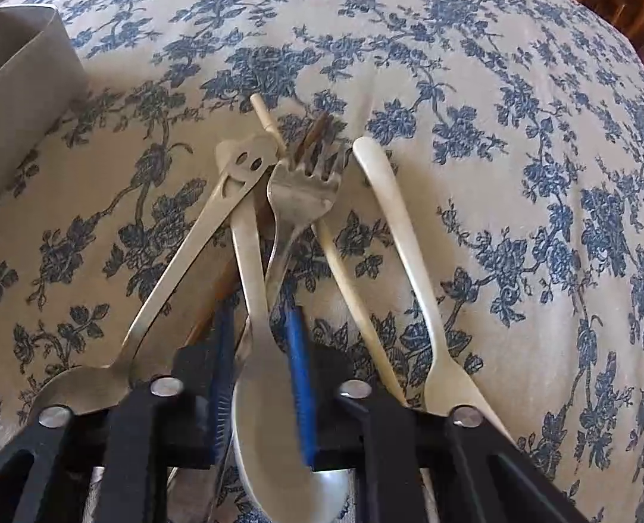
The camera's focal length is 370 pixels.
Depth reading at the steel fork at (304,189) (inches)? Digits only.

5.5

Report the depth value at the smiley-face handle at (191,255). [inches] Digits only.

5.2

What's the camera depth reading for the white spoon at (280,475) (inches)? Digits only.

4.3

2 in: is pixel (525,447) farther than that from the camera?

Yes.

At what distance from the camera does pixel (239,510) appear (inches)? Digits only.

4.2

